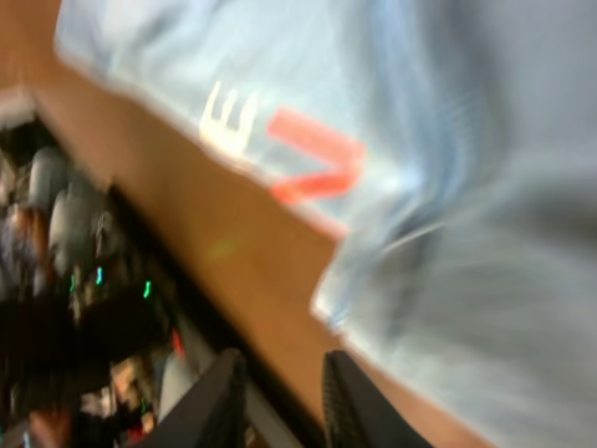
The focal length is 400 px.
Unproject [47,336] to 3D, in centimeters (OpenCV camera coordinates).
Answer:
(-17.8, 8.0, 27.8)

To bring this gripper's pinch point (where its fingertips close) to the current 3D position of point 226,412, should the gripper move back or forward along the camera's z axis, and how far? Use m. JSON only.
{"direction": "back", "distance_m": 0.022}

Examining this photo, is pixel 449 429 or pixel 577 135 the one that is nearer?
pixel 577 135

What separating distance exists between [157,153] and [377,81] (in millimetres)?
205

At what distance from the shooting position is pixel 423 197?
12.2 cm

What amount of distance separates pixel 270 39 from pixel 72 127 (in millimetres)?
402

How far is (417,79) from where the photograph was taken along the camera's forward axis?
11.0 cm

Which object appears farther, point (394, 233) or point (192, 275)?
point (192, 275)

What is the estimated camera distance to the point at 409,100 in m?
0.114

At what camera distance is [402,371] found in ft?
0.497

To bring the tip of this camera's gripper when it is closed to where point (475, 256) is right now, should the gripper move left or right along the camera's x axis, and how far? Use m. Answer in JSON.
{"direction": "right", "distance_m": 0.055}

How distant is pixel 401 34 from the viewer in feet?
0.357

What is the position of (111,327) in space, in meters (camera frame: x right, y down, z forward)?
(-0.146, 0.081, 0.309)

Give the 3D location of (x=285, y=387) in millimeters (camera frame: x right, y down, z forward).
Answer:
(-9, 112, 276)

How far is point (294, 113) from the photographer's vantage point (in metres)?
0.152

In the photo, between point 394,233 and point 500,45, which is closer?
point 500,45

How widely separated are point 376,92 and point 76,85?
14.12 inches

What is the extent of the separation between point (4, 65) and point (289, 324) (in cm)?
74.6

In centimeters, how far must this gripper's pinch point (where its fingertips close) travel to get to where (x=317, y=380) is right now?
14.8

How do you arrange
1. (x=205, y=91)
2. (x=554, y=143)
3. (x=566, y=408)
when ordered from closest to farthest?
(x=554, y=143) → (x=566, y=408) → (x=205, y=91)

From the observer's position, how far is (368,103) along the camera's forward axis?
126mm

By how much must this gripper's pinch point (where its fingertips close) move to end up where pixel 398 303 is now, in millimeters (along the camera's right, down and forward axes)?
(39, -6, 50)

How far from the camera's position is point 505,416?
12.9 centimetres

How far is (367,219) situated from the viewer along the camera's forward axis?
144 millimetres

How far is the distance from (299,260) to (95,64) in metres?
0.203

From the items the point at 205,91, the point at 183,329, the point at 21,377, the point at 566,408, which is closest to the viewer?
the point at 566,408

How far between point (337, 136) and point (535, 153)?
0.063 m
